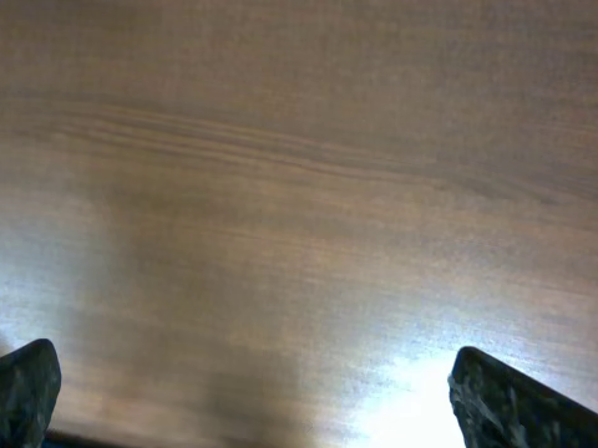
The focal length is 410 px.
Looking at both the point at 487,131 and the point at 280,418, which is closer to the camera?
the point at 487,131

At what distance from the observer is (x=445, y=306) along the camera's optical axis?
39.3 centimetres

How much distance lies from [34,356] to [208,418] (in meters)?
0.37

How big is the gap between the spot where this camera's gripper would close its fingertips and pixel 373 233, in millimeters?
306

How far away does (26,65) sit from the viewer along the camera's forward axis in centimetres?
38.5

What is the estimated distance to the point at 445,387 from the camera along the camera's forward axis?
40.0 cm

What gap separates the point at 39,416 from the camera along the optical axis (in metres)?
0.08

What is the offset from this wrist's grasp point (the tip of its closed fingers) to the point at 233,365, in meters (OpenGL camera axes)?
(-0.057, -0.108, -0.310)

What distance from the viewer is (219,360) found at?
40.4 centimetres

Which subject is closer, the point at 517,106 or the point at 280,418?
the point at 517,106

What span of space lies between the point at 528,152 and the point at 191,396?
1.307 feet

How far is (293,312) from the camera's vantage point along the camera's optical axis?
1.305 ft

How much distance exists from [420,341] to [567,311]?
13.2 cm

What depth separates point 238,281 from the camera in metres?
0.40

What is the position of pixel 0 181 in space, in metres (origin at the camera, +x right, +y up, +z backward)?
(-0.316, 0.046, -0.395)

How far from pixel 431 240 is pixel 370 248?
56 mm

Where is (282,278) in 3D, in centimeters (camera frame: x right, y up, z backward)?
(-1.8, -5.3, -39.5)

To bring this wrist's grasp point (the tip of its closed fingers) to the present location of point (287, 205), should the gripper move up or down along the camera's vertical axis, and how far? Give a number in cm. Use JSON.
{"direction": "up", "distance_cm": 5.2}

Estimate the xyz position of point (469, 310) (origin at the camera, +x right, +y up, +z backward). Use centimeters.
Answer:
(15.7, -8.1, -39.3)

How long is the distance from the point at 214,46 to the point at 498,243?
32.2 centimetres

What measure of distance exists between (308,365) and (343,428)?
0.238ft

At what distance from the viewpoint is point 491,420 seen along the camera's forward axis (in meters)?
0.09

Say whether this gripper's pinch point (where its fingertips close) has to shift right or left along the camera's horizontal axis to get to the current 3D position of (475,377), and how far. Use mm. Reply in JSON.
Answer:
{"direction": "right", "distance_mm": 47}

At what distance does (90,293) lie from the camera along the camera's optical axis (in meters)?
0.40
